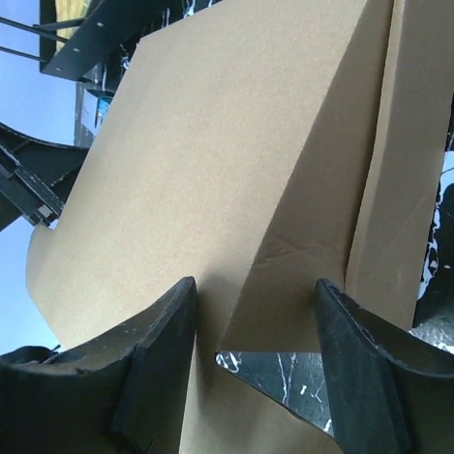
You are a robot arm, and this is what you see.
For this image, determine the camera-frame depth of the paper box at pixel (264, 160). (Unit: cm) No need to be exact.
15 cm
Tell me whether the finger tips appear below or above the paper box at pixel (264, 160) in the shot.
below
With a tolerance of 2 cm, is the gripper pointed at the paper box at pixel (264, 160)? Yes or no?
no
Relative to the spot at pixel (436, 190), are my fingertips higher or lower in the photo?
lower
